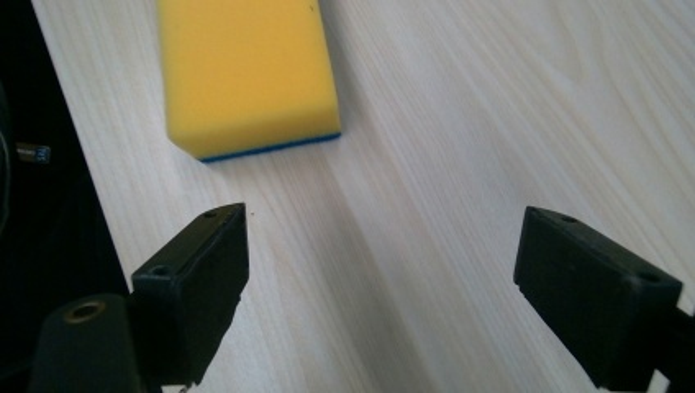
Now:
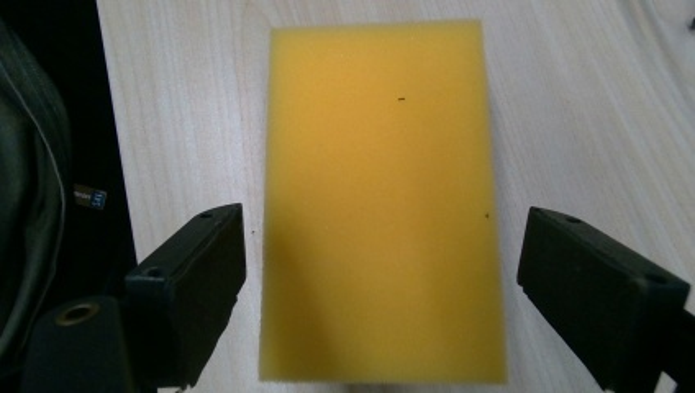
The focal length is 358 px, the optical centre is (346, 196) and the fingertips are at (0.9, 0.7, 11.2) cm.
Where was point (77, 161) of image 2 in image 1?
[17, 123]
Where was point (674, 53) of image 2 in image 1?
out of view
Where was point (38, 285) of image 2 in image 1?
out of view
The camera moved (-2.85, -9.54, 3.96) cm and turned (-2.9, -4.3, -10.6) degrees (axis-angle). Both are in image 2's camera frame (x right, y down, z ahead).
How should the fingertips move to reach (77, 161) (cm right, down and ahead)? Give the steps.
In image 1: (17, 123)
Lens distortion: small
Without the rotation = (17, 123) rotated by (2.9, 4.3, 10.6) degrees = (78, 55)
Parallax in y = 55 − 161 = -106 px
Pixels from centre = 55 − 196 = -141 px
Depth = (focal length × move down − pixels from centre × move ahead) / parallax = (358 × (-9.54) − (-141) × 3.96) / (-106) = (-3415.32 − (-558.36)) / (-106) = -2856.96 / (-106) = 27.0 cm
Right of the camera ≈ -20.5 cm
Down from the camera ≈ -2.7 cm
From the fingertips = (right, down, depth) − fingertips = (-20.5, -2.7, 27.0) − (0.9, 0.7, 11.2) = (-21.4, -3.4, 15.8) cm
Between the fingers? no
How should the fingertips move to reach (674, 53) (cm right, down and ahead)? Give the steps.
In image 1: out of view, so can't triangulate
Depth by eye ≈ 14.1 cm
Right of the camera = (x − centre x) × depth / focal length = (674 − 346) × 14.1 / 358 = 12.9 cm
Down from the camera = (y − centre y) × depth / focal length = (53 − 196) × 14.1 / 358 = -5.6 cm
From the fingertips = (right, down, depth) − fingertips = (12.9, -5.6, 14.1) − (0.9, 0.7, 11.2) = (12.0, -6.3, 2.9) cm
Between the fingers? no
